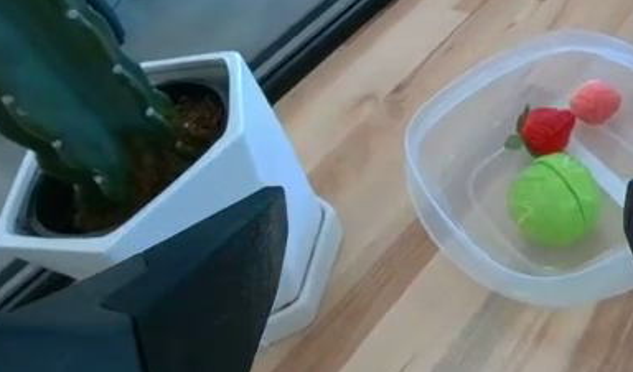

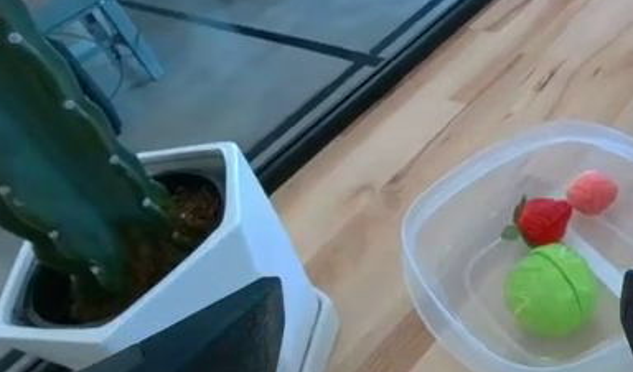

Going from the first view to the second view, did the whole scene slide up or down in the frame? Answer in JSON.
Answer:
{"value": "down"}
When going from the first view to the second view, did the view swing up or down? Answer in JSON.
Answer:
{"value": "up"}
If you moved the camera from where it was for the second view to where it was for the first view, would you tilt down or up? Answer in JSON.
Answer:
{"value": "down"}
